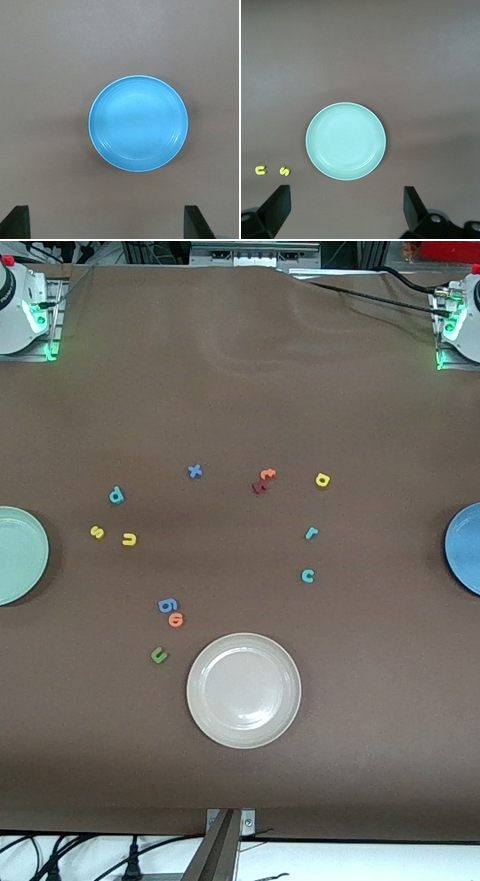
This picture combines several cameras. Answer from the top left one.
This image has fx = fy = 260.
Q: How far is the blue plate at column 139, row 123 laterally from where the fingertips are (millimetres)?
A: right by 41 mm
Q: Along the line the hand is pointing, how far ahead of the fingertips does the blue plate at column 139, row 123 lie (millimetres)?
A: 375 mm
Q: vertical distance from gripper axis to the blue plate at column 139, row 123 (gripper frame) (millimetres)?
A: up by 6 mm
